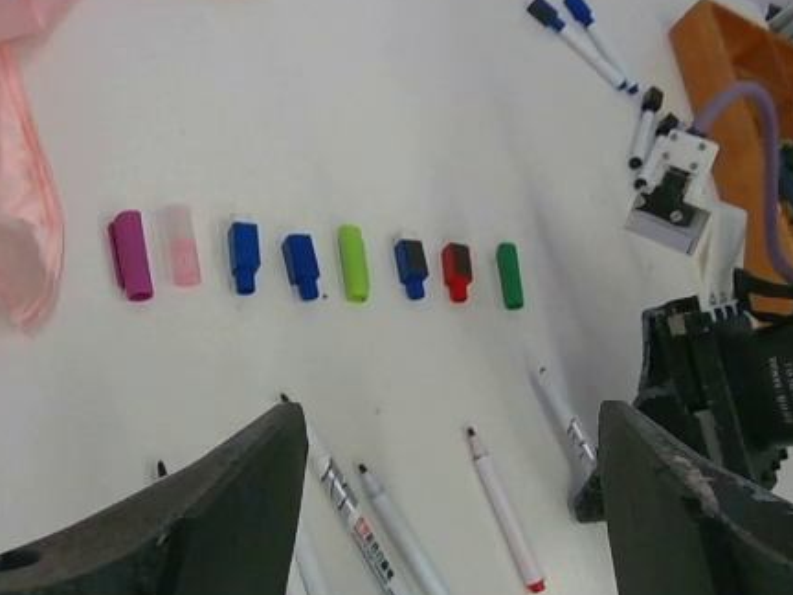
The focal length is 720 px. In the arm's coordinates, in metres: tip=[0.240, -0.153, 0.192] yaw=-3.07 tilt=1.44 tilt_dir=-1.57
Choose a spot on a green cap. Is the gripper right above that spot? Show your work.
Green cap: pixel (353, 261)
Going straight down, the gripper lands at: (227, 582)
Gap right in the image: about 0.037 m
Gap up in the image: about 0.162 m
Image right, in the arm's axes = (cos(yaw), sin(yaw)) = (cos(-3.07), sin(-3.07)) = (-0.997, -0.072)
Image up, in the arm's axes = (-sin(yaw), cos(yaw)) = (0.072, -0.997)
Move = gap right * image right + gap up * image up = 0.037 * (-0.997, -0.072) + 0.162 * (0.072, -0.997) = (-0.025, -0.164) m
Target = tip + move = (0.240, -0.153) + (-0.025, -0.164) = (0.215, -0.317) m
Distance to move = sqrt((-0.025)^2 + (-0.164)^2) = 0.166 m
Lined up (within 0.02 m)? 0.166 >= 0.02, so no
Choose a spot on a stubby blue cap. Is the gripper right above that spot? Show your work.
Stubby blue cap: pixel (300, 258)
Going straight down, the gripper lands at: (227, 582)
Gap right in the image: about 0.008 m
Gap up in the image: about 0.154 m
Image right, in the arm's axes = (cos(yaw), sin(yaw)) = (cos(-3.07), sin(-3.07)) = (-0.997, -0.072)
Image up, in the arm's axes = (-sin(yaw), cos(yaw)) = (0.072, -0.997)
Move = gap right * image right + gap up * image up = 0.008 * (-0.997, -0.072) + 0.154 * (0.072, -0.997) = (0.003, -0.154) m
Target = tip + move = (0.240, -0.153) + (0.003, -0.154) = (0.243, -0.307) m
Distance to move = sqrt(0.003^2 + (-0.154)^2) = 0.154 m
Lined up (within 0.02 m)? 0.154 >= 0.02, so no
